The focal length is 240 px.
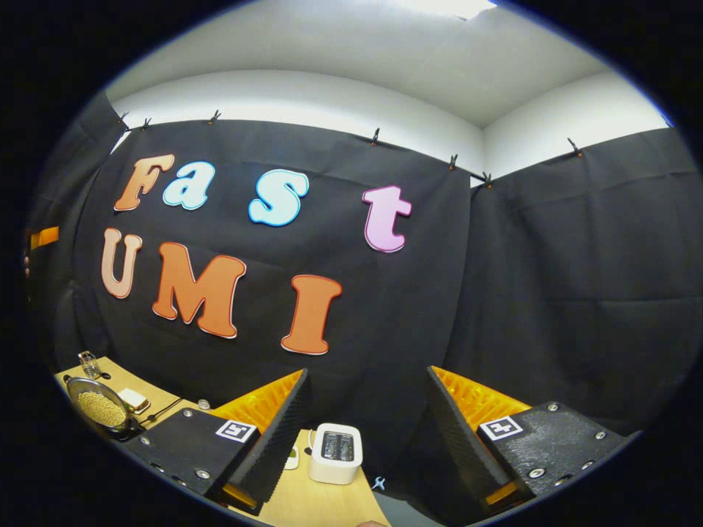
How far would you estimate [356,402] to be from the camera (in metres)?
0.742

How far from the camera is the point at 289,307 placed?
75.3cm

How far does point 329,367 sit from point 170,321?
62.0 centimetres

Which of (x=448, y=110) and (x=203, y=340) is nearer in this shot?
(x=203, y=340)

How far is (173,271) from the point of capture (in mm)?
644

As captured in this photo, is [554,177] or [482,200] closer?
[554,177]

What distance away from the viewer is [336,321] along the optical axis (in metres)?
0.786

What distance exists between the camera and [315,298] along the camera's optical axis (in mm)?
772

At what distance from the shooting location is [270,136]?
736 mm

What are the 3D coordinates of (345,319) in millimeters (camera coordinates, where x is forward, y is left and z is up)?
(794, 23, -222)

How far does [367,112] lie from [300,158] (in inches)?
36.43

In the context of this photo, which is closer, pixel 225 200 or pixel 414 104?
pixel 225 200

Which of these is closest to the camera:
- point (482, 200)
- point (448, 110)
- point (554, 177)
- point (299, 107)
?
point (554, 177)

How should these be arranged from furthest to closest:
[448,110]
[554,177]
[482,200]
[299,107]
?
[448,110]
[299,107]
[482,200]
[554,177]

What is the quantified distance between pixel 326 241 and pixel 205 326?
55.7 centimetres

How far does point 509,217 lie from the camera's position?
0.699 metres

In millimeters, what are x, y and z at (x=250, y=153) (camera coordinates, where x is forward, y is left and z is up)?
(721, 380, 463)

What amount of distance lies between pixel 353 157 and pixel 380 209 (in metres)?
0.266

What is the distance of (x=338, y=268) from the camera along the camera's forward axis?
811mm

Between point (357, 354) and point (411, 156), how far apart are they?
0.942 m

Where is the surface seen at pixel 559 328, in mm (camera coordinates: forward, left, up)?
(379, -503, -177)

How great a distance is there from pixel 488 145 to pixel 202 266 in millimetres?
2169

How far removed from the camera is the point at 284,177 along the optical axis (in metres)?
0.738
